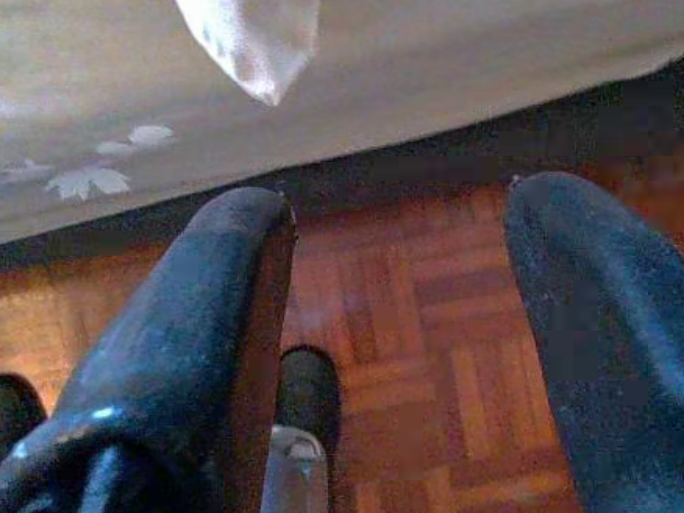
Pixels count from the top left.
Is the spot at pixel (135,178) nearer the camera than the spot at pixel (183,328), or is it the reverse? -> spot at pixel (183,328)
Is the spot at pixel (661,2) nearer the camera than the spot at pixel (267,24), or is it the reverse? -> spot at pixel (267,24)
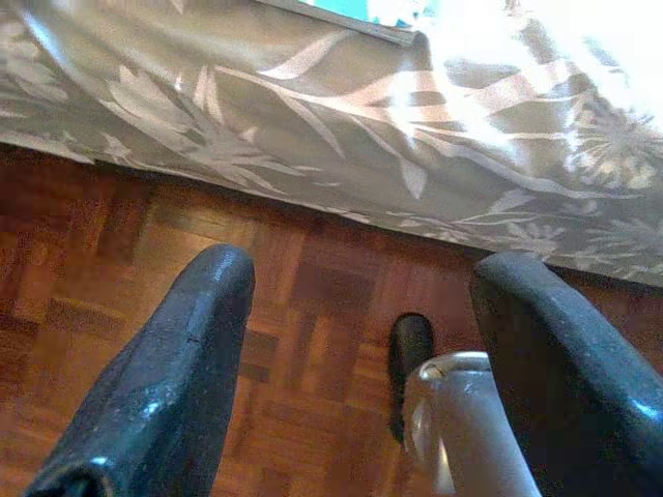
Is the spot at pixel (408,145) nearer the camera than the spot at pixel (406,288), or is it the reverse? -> spot at pixel (408,145)
